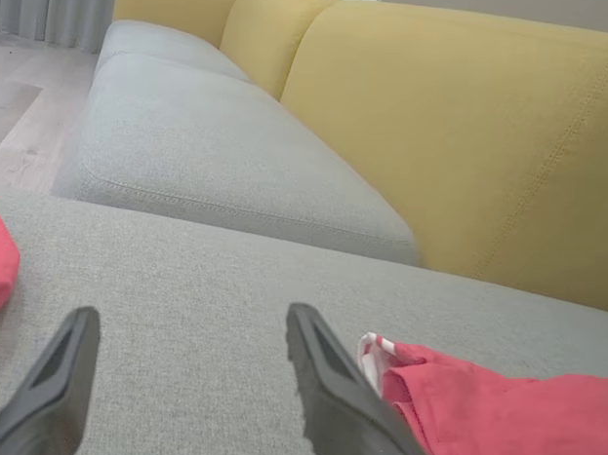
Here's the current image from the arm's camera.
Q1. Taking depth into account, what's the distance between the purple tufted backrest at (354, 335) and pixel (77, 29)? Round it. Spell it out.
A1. not found

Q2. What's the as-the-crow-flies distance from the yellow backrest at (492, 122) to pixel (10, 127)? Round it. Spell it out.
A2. one hundred forty-nine centimetres

